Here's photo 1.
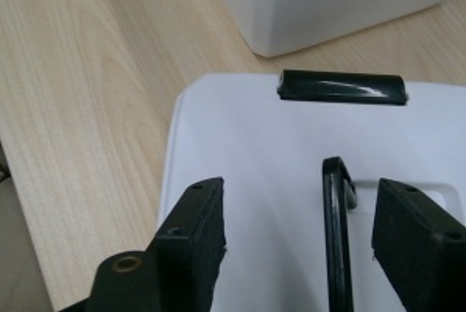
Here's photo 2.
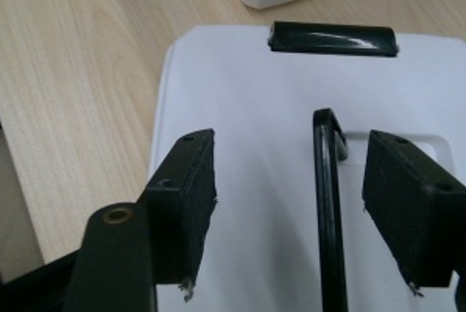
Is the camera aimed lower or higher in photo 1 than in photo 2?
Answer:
Higher.
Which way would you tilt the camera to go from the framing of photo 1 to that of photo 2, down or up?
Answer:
Down.
